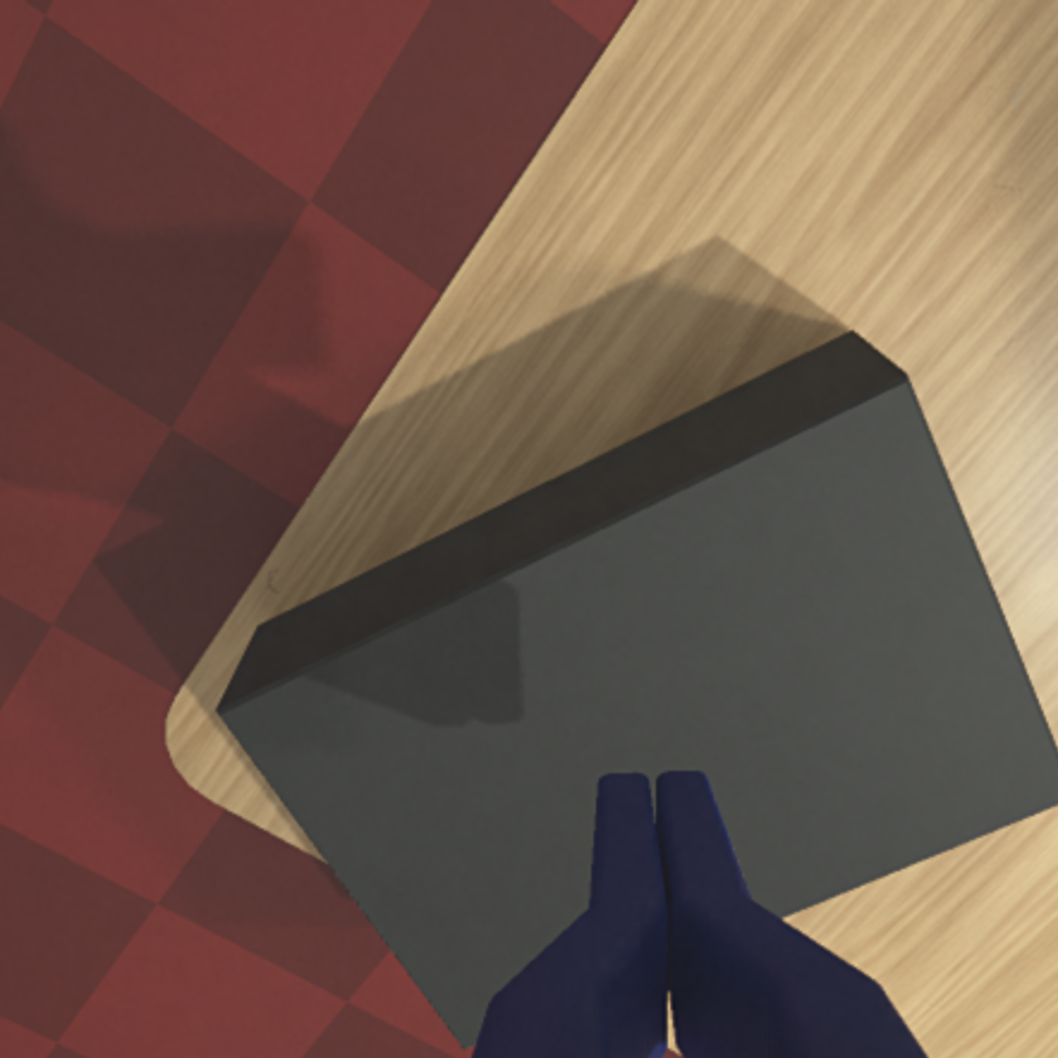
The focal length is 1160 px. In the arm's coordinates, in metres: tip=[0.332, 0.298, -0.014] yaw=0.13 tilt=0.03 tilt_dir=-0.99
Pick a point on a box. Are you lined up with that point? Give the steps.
Box: pixel (657, 645)
Going straight down, the gripper lands at: (635, 727)
Gap right in the picture ≈ 0.004 m
Gap up in the picture ≈ 0.016 m
Picture right, in the arm's axes = (cos(yaw), sin(yaw)) = (cos(0.13), sin(0.13)) = (0.992, 0.130)
Picture up, in the arm's axes = (-sin(yaw), cos(yaw)) = (-0.130, 0.992)
Move = gap right × picture right + gap up × picture up = 0.004 × (0.992, 0.130) + 0.016 × (-0.130, 0.992) = (0.002, 0.016) m
Target = tip + move = (0.332, 0.298) + (0.002, 0.016) = (0.334, 0.314) m
Distance to move = √(0.002² + 0.016²) = 0.016 m
Lined up (within 0.02 m)? 0.016 < 0.02, so yes
